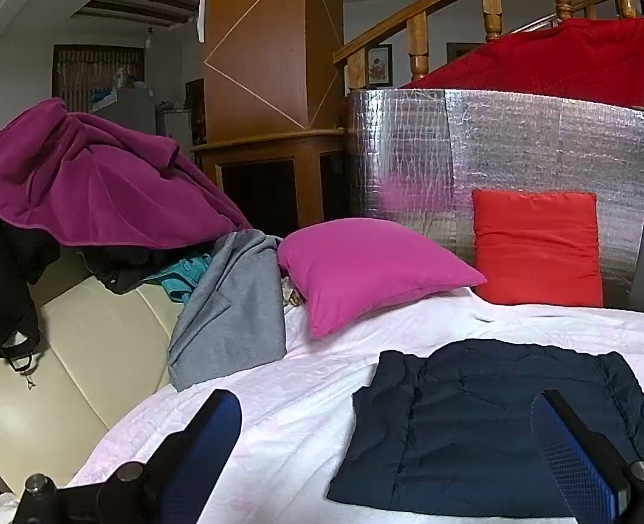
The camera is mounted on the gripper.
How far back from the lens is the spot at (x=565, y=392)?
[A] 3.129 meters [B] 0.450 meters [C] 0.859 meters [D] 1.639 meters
B
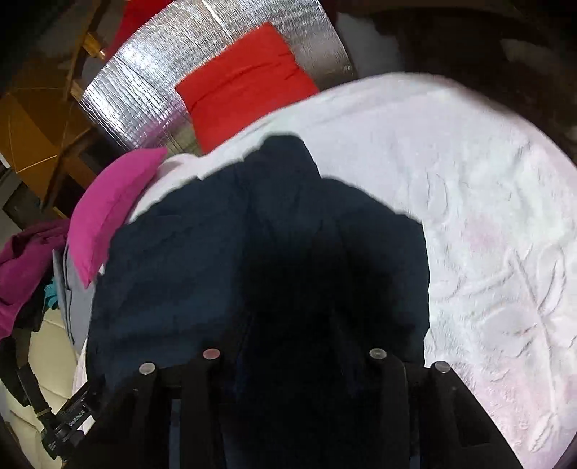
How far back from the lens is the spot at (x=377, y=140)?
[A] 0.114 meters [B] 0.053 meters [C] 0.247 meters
C
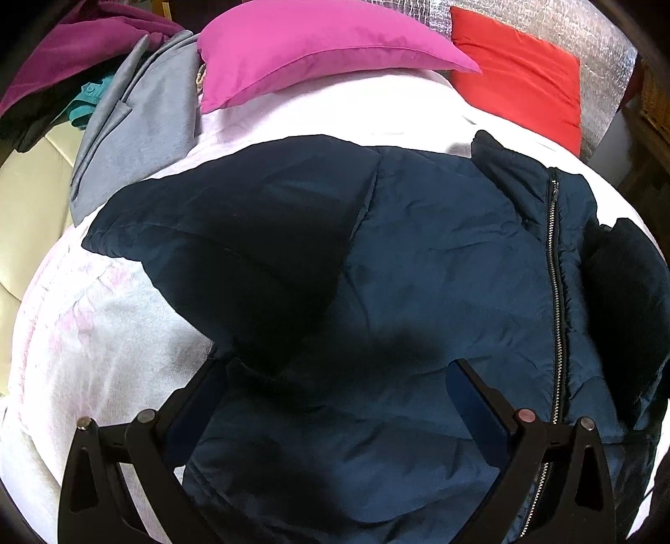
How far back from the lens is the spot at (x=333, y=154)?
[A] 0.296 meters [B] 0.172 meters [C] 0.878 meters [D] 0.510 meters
B
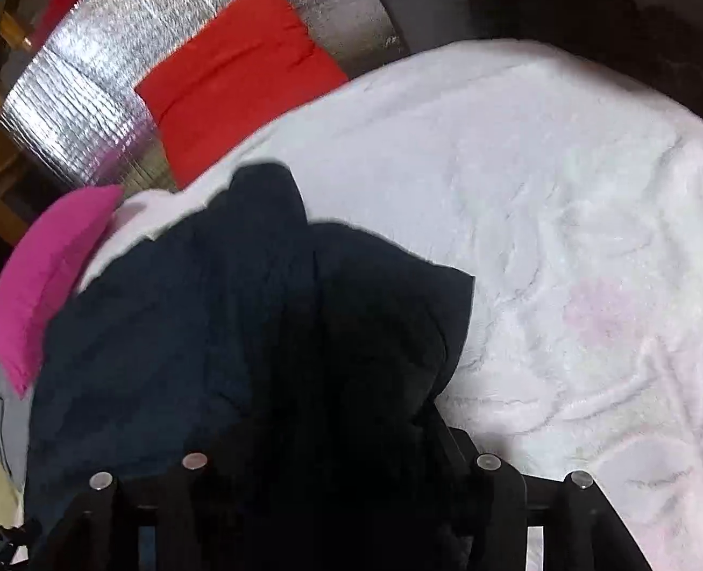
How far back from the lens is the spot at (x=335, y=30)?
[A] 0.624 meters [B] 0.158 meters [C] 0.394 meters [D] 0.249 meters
A
